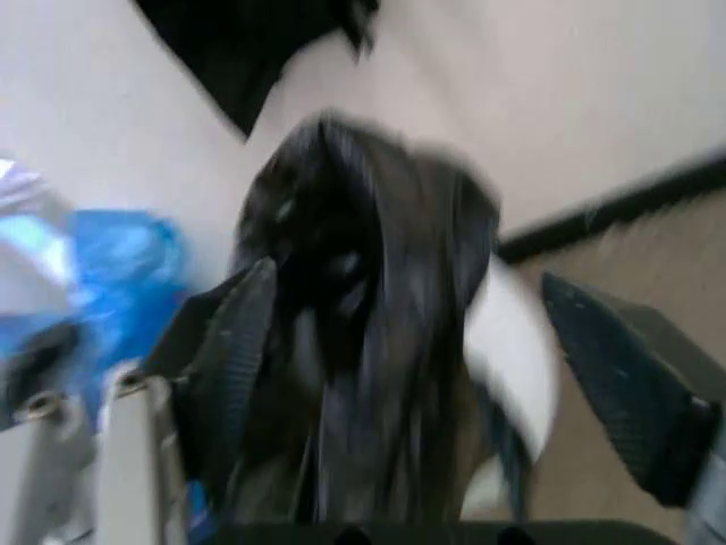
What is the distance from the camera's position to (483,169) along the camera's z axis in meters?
0.510

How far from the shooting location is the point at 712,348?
41.6cm

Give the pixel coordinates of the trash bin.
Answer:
(515, 352)

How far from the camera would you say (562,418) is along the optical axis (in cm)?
48.2
